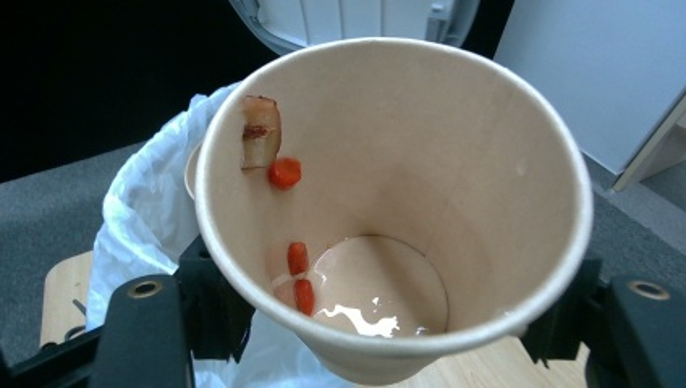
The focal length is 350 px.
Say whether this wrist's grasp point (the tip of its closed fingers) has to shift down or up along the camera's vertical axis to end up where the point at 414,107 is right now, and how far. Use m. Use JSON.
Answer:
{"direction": "up", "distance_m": 0.032}

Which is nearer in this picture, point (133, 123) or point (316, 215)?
point (316, 215)

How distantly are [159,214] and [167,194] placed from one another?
1.6 cm

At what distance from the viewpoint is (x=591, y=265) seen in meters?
0.07

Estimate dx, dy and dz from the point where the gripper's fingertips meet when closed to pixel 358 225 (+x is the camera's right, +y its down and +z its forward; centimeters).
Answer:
(-0.1, 0.8, 5.4)

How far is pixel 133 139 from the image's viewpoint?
1.39 metres

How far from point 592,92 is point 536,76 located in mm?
254

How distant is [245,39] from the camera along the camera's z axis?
4.232 feet

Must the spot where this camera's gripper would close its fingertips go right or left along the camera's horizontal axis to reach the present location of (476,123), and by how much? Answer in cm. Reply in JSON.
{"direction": "right", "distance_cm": 2.7}

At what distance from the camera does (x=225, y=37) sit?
4.126 feet

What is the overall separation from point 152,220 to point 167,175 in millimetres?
35

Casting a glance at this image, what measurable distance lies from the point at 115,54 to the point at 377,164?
1347 mm

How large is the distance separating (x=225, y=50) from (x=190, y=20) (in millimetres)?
155

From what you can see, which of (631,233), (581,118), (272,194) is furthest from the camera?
(581,118)

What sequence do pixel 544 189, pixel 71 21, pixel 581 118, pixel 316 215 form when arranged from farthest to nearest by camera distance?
1. pixel 581 118
2. pixel 71 21
3. pixel 316 215
4. pixel 544 189

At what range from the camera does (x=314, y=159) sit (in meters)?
0.12

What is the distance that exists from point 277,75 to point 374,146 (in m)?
0.05

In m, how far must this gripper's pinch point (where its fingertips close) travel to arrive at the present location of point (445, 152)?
0.03

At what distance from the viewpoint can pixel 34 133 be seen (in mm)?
1223

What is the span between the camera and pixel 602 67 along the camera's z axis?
4.137 feet

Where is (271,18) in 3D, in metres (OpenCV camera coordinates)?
(-0.059, -0.147, 0.293)

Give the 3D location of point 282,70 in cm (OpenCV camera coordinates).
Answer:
(-1.5, -3.1, 8.7)

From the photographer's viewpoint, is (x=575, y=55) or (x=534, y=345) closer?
(x=534, y=345)

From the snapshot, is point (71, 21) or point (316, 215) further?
point (71, 21)

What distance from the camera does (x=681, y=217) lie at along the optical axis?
50.72 inches

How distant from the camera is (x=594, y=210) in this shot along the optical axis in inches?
51.80

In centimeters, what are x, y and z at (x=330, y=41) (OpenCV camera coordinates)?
(-0.9, -12.5, 28.7)
